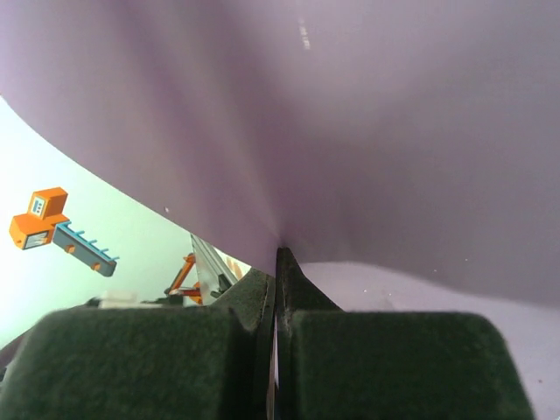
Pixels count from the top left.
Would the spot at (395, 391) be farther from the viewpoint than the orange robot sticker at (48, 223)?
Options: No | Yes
No
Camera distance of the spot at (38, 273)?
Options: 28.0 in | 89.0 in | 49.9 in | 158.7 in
28.0 in
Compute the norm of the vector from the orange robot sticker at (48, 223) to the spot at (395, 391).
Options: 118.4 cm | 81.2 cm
81.2 cm
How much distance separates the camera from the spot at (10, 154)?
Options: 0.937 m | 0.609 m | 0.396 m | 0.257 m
0.609 m
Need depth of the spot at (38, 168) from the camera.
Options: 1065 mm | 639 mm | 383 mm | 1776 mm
639 mm
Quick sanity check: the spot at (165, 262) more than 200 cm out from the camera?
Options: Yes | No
No
